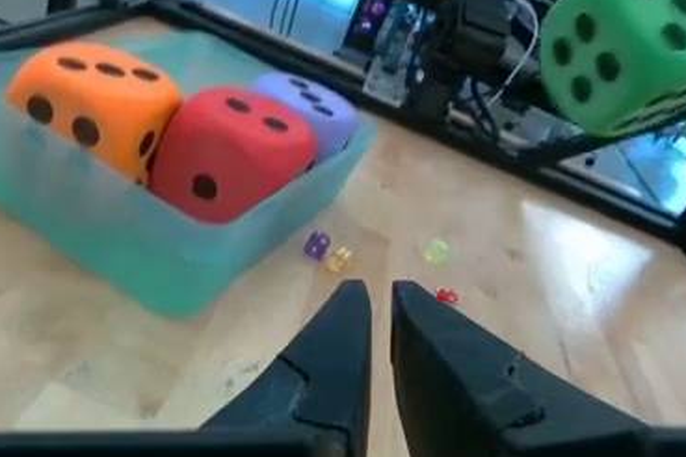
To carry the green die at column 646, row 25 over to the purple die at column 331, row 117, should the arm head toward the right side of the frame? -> No
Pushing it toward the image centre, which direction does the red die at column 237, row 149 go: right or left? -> Right
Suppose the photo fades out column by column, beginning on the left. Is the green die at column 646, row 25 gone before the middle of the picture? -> No
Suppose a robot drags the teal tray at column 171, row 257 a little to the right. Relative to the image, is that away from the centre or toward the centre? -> Toward the centre
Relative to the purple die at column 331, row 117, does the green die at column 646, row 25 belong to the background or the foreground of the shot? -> The foreground
